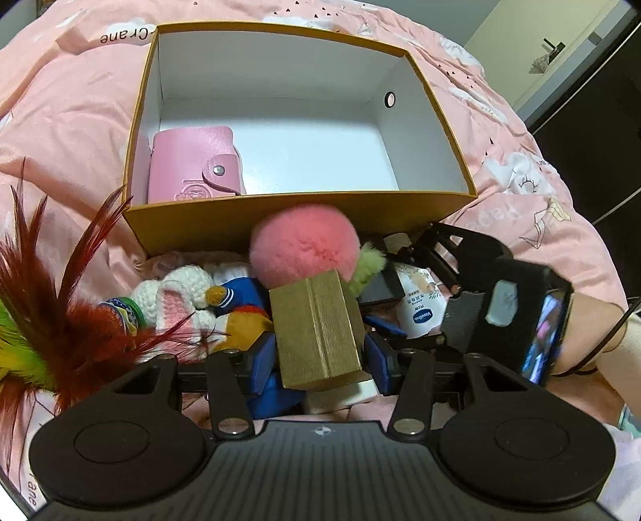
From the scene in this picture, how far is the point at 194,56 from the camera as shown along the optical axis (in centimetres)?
24.0

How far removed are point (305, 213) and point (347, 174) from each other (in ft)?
0.557

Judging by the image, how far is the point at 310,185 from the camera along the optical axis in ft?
1.050

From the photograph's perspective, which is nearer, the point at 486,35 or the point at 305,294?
the point at 305,294

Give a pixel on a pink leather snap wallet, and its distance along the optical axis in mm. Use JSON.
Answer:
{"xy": [192, 164], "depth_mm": 223}

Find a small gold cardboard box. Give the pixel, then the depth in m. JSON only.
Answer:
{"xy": [317, 325], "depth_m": 0.139}

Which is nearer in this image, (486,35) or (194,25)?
(194,25)

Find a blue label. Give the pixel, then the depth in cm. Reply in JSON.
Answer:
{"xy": [422, 315], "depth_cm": 30.0}

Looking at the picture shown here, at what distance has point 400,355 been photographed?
10.2 centimetres

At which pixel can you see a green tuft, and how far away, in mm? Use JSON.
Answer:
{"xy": [366, 268], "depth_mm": 219}

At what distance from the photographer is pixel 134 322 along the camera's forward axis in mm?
164

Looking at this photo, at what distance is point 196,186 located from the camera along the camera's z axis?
0.220m

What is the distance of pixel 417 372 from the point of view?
0.278 feet

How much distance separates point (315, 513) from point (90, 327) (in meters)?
0.147

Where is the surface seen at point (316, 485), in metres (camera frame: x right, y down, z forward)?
(-0.001, 0.041, 0.045)

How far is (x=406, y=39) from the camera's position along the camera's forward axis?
78.3cm

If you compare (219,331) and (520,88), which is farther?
(520,88)

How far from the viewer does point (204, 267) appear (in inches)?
8.82

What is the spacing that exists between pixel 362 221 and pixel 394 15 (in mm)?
1137

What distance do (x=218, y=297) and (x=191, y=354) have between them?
4.2 centimetres

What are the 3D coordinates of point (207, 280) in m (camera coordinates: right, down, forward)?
(-0.081, 0.011, 0.200)

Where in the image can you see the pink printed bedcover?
[72,100]
